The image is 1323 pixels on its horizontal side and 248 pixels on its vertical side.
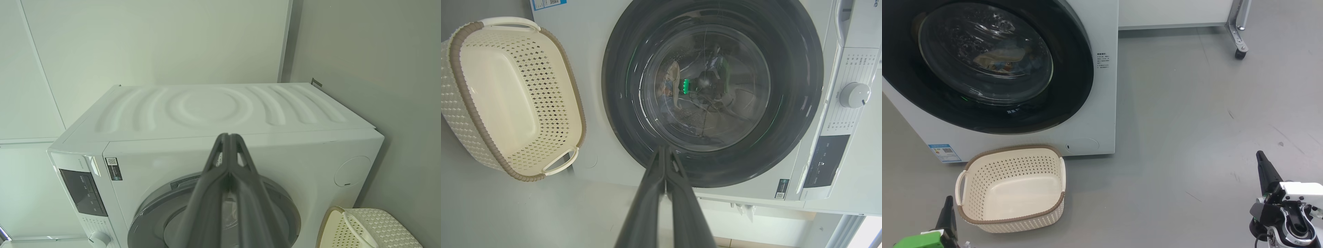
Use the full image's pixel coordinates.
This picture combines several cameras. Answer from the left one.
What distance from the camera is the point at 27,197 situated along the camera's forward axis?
3.804 feet

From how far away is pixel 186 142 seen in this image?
447 millimetres

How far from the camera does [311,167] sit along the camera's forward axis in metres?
0.492

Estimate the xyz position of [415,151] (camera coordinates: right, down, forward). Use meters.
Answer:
(0.411, 0.058, 0.430)

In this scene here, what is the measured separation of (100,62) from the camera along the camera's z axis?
2.902ft

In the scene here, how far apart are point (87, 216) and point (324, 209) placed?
0.607 meters

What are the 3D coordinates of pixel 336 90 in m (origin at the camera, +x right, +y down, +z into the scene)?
(0.379, -0.109, 0.683)

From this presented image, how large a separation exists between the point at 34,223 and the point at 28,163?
0.470 meters

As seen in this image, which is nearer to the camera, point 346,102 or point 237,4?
point 346,102

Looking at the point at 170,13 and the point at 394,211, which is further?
the point at 170,13

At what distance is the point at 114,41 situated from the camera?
85.3 centimetres

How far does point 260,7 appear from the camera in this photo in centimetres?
85.3

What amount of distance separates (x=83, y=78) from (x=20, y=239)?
1238 millimetres

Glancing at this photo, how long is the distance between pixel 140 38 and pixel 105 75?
231 mm

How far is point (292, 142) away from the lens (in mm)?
465

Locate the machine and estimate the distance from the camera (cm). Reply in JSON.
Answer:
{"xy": [213, 108], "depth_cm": 59.3}

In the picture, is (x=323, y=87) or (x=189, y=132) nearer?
(x=189, y=132)

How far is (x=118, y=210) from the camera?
0.482 metres
